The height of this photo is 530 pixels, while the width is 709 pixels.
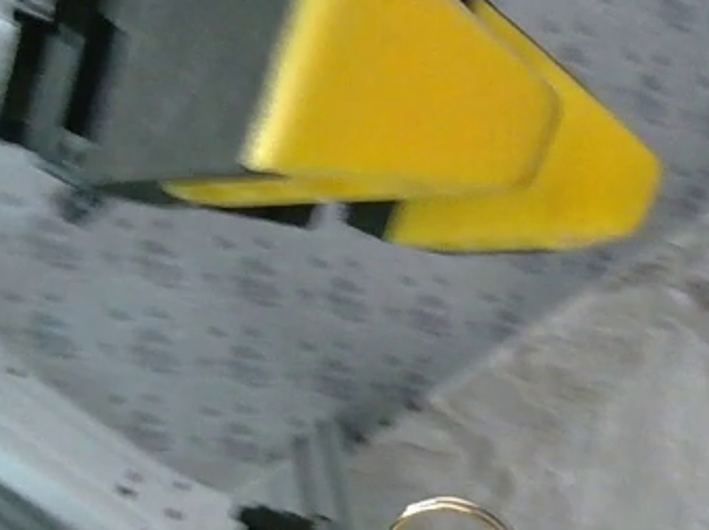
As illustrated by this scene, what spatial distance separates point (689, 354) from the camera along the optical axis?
23.38 inches

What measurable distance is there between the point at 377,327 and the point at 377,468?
0.444ft

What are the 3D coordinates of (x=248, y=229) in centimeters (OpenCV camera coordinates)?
(-8.9, -2.9, 72.4)

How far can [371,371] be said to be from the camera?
31.14 inches

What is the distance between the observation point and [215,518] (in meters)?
0.494

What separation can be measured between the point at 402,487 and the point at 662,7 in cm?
48.2

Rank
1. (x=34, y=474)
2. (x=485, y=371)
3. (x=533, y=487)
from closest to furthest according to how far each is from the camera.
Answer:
(x=34, y=474) < (x=533, y=487) < (x=485, y=371)

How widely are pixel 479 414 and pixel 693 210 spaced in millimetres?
314

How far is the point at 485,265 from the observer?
76.9 cm

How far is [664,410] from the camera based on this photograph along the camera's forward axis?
0.563 meters

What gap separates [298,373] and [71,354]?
0.648 ft

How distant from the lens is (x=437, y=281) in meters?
0.768

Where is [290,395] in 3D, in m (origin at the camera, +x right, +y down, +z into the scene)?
(-0.060, 0.126, 0.788)

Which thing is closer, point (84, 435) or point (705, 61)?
point (84, 435)

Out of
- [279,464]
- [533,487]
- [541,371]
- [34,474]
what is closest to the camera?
[34,474]

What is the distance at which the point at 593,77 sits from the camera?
731mm

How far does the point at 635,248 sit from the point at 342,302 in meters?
0.296

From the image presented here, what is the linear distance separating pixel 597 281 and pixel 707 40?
24.3 cm

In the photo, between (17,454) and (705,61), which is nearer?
(17,454)

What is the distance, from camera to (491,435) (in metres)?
0.658

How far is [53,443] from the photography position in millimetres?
468

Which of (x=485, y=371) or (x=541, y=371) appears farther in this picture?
(x=485, y=371)

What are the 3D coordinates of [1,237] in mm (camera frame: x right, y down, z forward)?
(-281, -19, 699)
